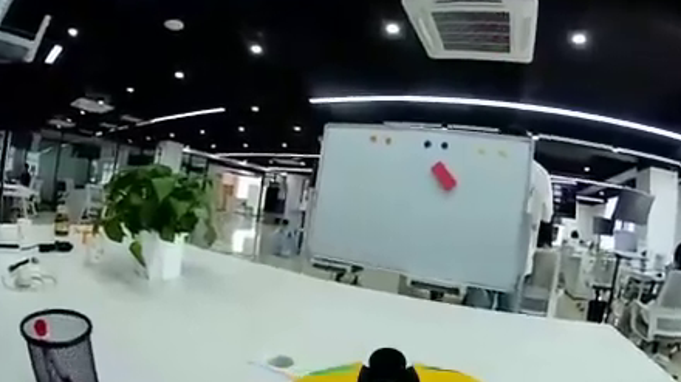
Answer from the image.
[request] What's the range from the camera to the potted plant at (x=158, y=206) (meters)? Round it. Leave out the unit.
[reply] 0.65
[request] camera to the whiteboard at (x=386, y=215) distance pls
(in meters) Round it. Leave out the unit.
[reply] 1.33
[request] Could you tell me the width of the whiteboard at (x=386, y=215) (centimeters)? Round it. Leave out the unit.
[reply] 61
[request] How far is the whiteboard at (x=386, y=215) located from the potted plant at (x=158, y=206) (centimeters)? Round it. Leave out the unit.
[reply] 88
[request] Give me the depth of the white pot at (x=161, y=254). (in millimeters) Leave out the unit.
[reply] 713
